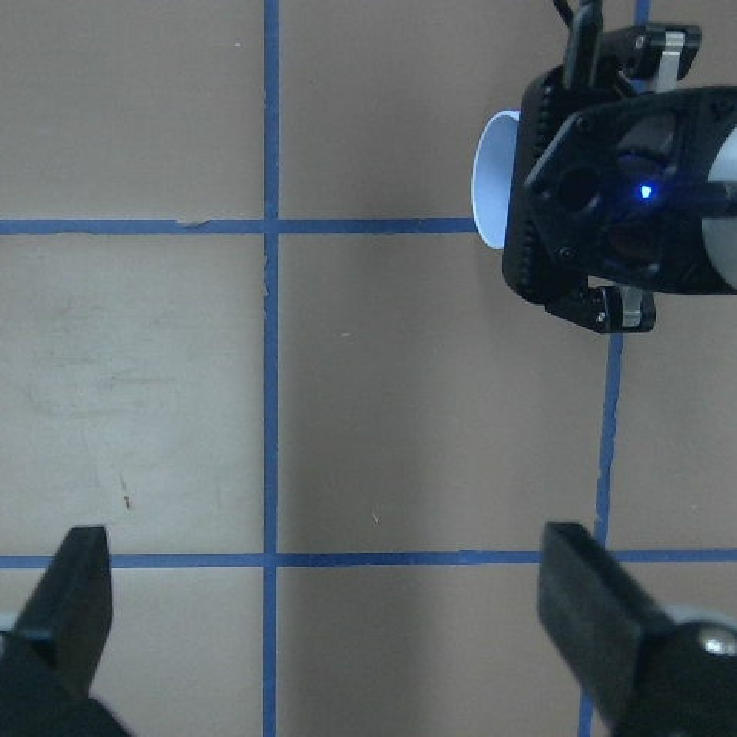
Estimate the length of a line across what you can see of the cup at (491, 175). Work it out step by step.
True size: about 7.8 cm
Opposite edges: (483, 241), (500, 110)
Size in pixels = sqrt((500 - 483)^2 + (241 - 110)^2) = 132 px
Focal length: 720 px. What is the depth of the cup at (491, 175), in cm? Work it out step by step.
Distance from the camera = focal length * true size / size in pixels = 720 * 7.8 / 132 = 42.5 cm
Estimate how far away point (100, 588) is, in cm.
13.8
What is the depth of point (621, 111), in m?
0.256
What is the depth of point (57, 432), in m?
0.504
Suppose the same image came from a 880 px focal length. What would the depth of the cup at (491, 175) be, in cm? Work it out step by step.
Distance from the camera = focal length * true size / size in pixels = 880 * 7.8 / 132 = 52.0 cm
